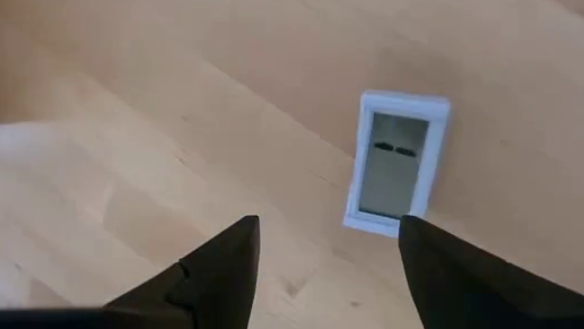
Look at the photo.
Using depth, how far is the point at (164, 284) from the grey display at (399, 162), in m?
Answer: 0.116m
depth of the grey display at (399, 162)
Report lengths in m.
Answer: 0.156m
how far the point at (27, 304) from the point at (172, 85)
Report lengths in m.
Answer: 0.248m
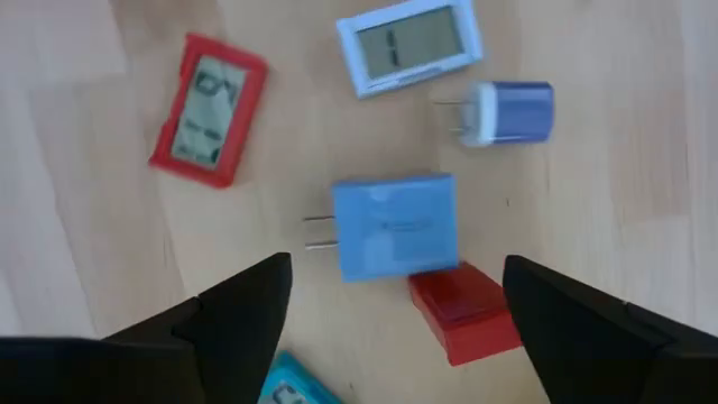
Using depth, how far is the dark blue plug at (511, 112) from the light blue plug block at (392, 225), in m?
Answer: 0.072m
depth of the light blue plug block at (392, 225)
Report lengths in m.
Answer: 0.162m
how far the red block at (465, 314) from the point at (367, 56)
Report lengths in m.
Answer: 0.121m
